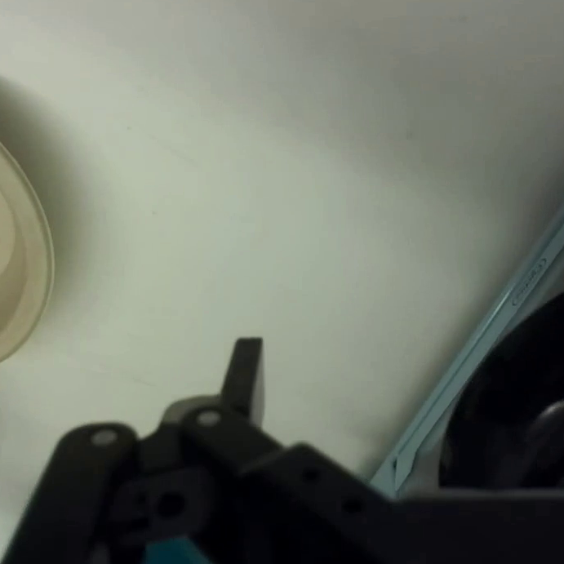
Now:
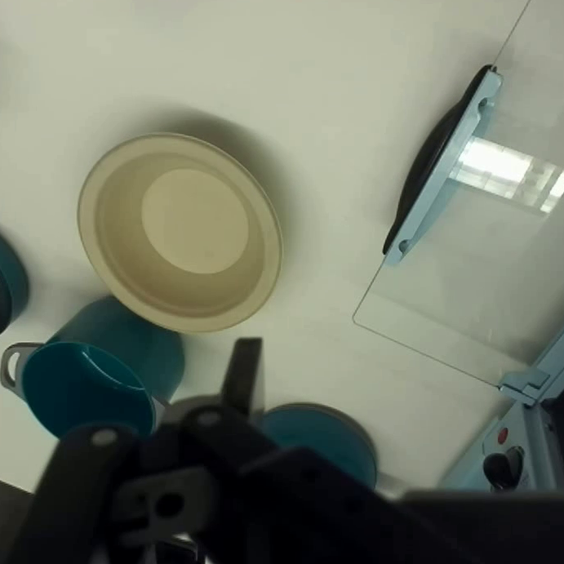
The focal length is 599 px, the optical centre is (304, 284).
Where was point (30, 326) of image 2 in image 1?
out of view
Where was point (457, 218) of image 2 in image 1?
[300, 213]
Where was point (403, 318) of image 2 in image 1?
hidden
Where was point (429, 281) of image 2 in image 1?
[269, 299]
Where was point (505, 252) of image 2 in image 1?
[364, 259]
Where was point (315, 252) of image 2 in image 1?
[113, 262]
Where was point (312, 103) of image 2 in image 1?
[94, 45]
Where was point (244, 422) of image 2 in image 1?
on the gripper
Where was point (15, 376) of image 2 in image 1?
out of view
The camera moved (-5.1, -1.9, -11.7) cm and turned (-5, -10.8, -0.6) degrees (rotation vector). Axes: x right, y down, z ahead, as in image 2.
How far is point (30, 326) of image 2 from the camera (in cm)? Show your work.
In image 1: out of view, so can't triangulate
Depth ≈ 56.0 cm
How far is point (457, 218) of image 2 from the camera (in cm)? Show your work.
In image 1: (300, 213)
Lens distortion: small
Without the rotation = (300, 213) rotated by (5, 10.8, 0.6) degrees = (416, 158)
Parallax in y = 158 - 218 = -60 px
Pixels from centre = 158 - 284 = -126 px
Depth = (focal length * move down - pixels from centre * move ahead) / parallax = (599 * (-1.9) - (-126) * (-11.7)) / (-60) = (-1138.1 - 1474.2) / (-60) = -2612.3 / (-60) = 43.5 cm
